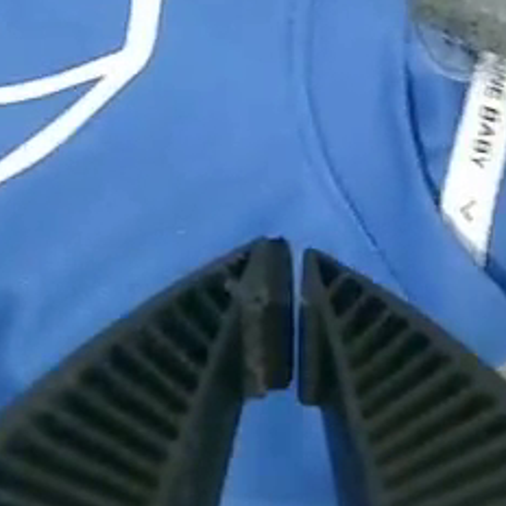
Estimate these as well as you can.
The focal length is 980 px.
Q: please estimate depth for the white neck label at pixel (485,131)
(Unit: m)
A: Estimated at 0.208 m.
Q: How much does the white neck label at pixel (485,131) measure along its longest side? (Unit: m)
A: Best guess, 0.039 m.
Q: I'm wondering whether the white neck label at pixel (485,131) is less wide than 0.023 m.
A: Yes
